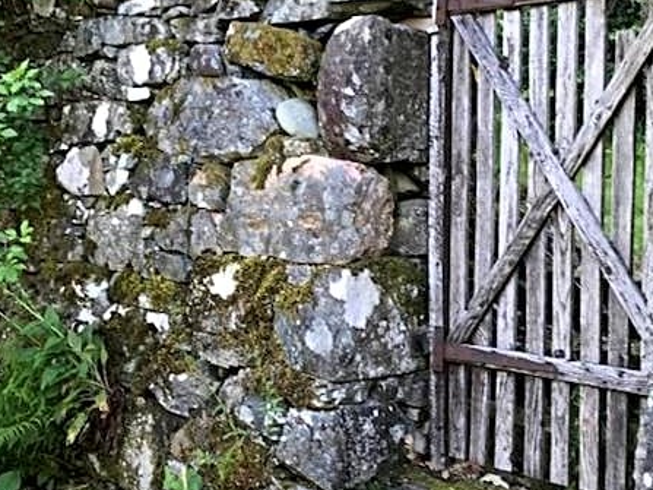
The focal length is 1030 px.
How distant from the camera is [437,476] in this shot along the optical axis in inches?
135

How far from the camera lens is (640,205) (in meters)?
3.00

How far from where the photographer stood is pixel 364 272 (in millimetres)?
3372

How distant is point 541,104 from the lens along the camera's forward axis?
3.16 metres

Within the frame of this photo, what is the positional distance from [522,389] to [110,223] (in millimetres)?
1894

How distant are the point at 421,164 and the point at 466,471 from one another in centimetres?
103

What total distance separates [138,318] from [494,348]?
5.04 ft

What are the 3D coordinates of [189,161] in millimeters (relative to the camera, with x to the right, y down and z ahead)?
(-517, -314, 3887)

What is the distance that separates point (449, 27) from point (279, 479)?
5.29ft

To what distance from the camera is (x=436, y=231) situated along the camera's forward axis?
3446mm

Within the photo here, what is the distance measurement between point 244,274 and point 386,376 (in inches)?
24.3

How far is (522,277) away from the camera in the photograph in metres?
3.32

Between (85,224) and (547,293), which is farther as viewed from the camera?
(85,224)

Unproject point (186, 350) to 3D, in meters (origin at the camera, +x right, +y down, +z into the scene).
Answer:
(-0.53, 0.40, 3.89)

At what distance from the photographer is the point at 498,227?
3326 mm

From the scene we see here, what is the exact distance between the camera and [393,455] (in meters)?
3.48

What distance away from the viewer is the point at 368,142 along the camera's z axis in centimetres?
335

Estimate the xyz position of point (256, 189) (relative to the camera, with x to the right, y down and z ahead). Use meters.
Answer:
(-0.24, -0.19, 3.57)

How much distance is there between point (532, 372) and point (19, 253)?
1911mm

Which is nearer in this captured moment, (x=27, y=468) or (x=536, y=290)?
(x=536, y=290)

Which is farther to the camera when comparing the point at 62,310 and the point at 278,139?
the point at 62,310
